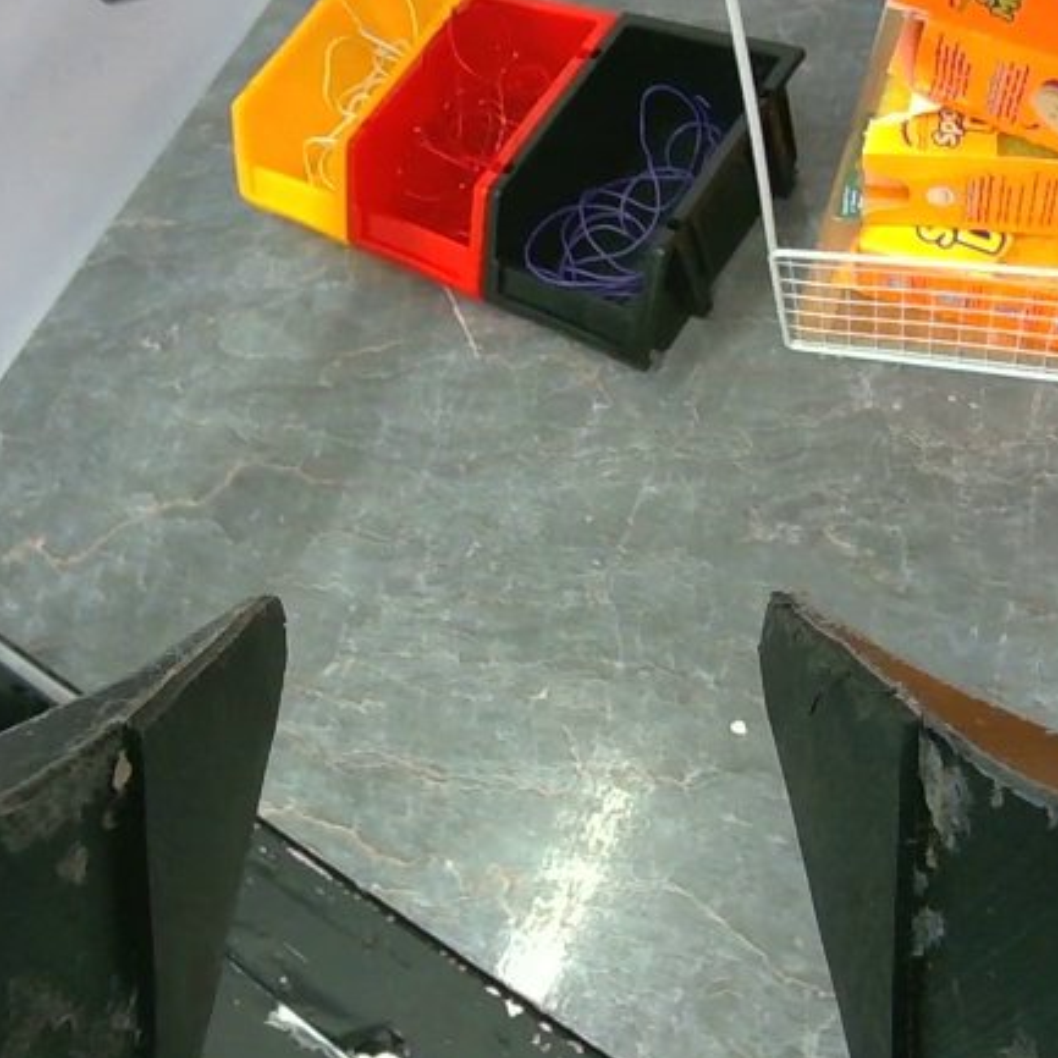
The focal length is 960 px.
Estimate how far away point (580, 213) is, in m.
0.571
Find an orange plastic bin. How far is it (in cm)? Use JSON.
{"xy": [355, 42], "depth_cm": 69.0}
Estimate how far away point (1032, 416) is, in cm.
45.0
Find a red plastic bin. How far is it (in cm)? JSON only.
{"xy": [431, 150], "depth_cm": 62.6}
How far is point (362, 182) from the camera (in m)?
0.602
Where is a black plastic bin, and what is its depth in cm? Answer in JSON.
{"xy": [582, 145], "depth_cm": 55.9}
